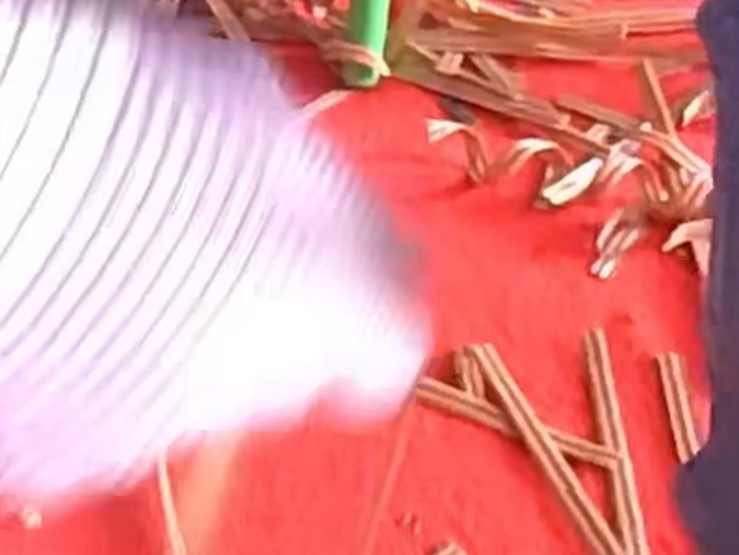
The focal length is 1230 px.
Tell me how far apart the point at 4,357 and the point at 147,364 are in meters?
0.026

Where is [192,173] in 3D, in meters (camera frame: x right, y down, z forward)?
(-0.035, -0.021, 0.242)

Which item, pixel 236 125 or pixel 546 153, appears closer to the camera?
pixel 236 125

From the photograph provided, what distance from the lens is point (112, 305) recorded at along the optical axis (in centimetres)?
23.3

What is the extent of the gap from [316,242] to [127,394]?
4.6cm

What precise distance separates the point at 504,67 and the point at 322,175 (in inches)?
21.99

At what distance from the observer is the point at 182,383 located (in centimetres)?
23.2

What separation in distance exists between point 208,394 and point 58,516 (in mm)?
372

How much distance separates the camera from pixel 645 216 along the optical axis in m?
0.698

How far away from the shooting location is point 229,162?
0.243m

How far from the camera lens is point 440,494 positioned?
0.580 m

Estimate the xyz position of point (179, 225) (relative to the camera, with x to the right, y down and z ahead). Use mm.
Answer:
(-37, -10, 240)

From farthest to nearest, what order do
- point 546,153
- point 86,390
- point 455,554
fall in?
point 546,153 > point 455,554 > point 86,390

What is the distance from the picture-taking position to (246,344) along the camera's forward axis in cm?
23.5

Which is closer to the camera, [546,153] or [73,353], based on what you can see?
[73,353]

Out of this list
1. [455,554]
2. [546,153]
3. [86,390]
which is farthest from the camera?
[546,153]

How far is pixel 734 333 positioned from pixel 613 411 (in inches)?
14.06

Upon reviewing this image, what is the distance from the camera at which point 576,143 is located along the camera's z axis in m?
0.733

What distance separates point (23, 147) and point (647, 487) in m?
0.416

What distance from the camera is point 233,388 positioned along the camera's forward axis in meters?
0.234

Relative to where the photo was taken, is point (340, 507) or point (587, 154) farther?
point (587, 154)

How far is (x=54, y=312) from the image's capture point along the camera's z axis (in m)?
0.232

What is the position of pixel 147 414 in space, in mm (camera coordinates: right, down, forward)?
(-41, 25, 230)
